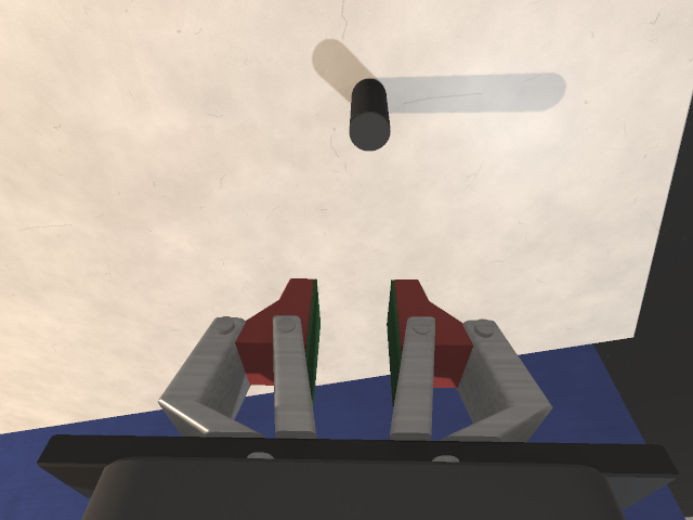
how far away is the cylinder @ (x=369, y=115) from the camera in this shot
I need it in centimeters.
21.1 cm.

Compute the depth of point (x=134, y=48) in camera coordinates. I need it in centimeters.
24.5 cm.

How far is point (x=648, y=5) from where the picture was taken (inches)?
8.7 in.

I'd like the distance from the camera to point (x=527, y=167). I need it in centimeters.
29.1 cm.

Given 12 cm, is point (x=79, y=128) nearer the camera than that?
No.

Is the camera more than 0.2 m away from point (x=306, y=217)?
Yes.

